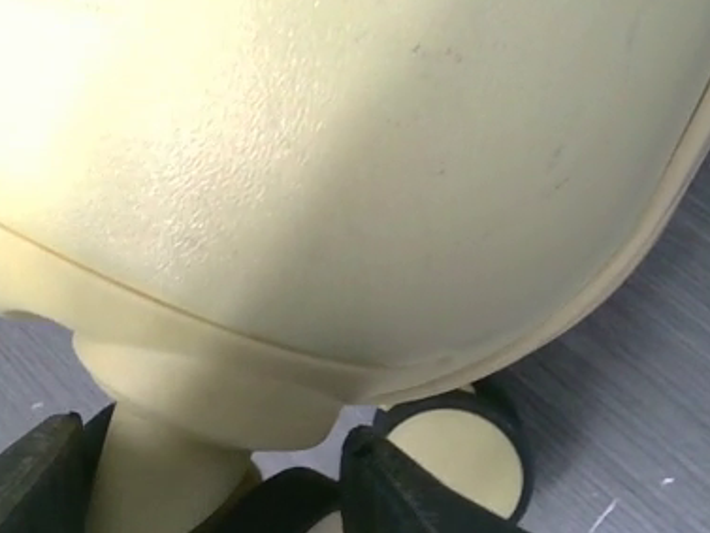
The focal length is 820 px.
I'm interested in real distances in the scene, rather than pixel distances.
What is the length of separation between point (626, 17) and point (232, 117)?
0.054m

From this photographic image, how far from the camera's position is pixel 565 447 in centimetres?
30.6

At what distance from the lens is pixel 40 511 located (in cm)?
10.1

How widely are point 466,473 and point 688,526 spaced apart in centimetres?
7.9

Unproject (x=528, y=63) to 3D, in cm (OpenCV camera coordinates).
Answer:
(2.1, -2.6, 11.2)

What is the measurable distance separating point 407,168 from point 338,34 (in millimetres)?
19

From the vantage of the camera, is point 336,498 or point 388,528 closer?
point 388,528

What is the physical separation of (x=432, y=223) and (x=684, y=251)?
20.6 cm

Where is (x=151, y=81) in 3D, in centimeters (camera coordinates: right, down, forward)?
(-2.7, -2.4, 10.6)

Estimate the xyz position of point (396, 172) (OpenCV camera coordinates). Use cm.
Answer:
(0.5, -1.2, 11.1)

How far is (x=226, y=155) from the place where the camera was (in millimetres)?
107

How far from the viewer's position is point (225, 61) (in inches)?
4.11

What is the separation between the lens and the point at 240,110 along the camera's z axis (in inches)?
4.15

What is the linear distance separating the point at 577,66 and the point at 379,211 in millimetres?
32

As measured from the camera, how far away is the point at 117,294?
112 mm

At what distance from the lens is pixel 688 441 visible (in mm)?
294

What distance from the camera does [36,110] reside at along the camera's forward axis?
109mm

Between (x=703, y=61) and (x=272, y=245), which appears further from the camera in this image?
(x=703, y=61)

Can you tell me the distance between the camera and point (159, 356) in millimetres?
116
